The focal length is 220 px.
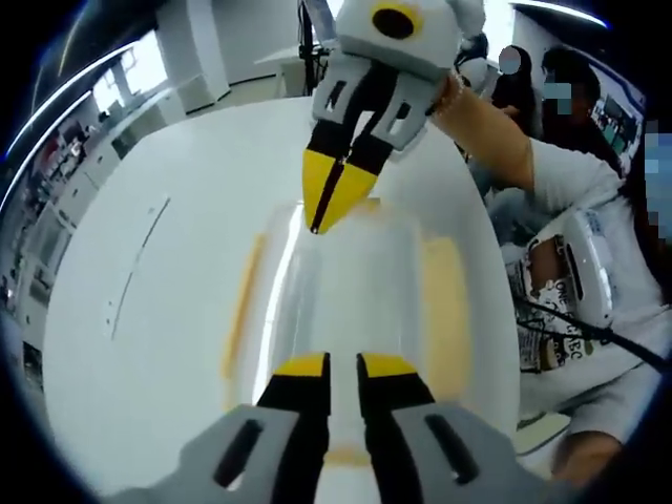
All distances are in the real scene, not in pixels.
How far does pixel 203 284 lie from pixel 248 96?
12.470ft

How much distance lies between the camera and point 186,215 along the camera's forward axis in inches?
11.92

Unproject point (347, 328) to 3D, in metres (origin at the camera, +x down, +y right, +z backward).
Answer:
(0.076, 0.006, -0.211)

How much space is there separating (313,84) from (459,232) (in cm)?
86.1

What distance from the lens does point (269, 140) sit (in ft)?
1.340

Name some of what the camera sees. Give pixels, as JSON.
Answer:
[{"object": "white printed shirt", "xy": [554, 351]}, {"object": "clear storage box", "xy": [347, 299]}, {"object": "white table", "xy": [147, 263]}]

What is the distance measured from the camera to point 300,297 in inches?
9.03

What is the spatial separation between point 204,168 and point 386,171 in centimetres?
36.2

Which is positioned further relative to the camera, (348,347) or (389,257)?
(389,257)

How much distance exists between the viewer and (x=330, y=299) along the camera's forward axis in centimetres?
22.7

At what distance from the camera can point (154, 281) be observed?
239 millimetres

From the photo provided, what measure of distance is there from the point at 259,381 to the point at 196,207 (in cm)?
29.1

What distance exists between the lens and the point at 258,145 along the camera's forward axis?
399 mm

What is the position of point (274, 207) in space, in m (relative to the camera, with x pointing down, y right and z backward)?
(-0.062, -0.094, -0.300)

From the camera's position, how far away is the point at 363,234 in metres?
0.270

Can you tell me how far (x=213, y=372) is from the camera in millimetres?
182

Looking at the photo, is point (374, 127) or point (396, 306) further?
point (396, 306)

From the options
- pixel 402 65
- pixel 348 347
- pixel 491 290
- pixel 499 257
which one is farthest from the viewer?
pixel 499 257
